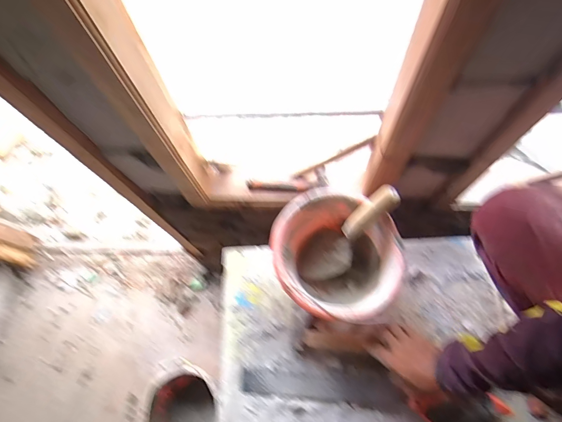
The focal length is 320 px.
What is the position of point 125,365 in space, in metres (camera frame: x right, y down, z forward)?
(-0.684, 0.682, 1.449)

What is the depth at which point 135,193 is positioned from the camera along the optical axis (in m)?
0.86

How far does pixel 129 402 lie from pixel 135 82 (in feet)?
4.61

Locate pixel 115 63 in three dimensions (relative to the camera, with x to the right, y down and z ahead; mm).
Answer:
(-225, -201, 449)

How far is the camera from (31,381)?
145.2cm

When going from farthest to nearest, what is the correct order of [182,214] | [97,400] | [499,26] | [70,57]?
[97,400] → [182,214] → [70,57] → [499,26]

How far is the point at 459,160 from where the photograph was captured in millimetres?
648

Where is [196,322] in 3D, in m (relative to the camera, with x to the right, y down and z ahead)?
(-0.382, 0.503, 1.479)

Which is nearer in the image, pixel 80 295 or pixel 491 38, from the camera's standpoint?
pixel 491 38

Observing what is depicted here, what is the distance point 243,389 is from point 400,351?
1.083 ft

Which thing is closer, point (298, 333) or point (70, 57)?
point (70, 57)

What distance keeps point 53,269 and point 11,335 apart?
33.3 centimetres

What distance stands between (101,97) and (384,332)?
617 mm

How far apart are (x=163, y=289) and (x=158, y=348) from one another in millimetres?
256

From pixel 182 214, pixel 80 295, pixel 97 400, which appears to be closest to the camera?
pixel 182 214

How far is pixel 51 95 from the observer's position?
553mm

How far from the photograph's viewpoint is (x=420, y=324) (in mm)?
693

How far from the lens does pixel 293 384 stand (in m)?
0.66

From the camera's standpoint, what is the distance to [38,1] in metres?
0.38

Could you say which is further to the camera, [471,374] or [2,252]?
[2,252]

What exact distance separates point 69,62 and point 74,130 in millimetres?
202

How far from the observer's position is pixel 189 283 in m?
1.54

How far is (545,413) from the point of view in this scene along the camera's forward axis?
621mm
